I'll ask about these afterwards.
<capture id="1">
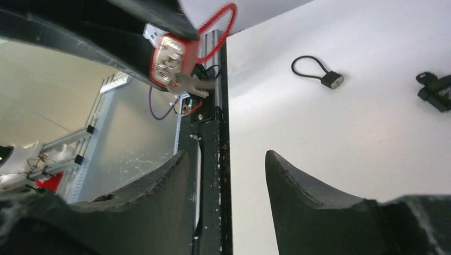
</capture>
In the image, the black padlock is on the right.
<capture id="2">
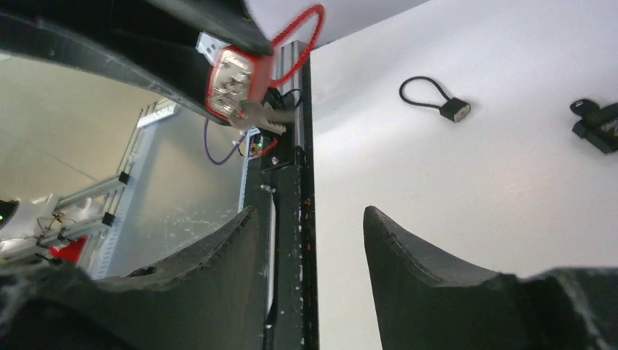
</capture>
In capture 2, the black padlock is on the right.
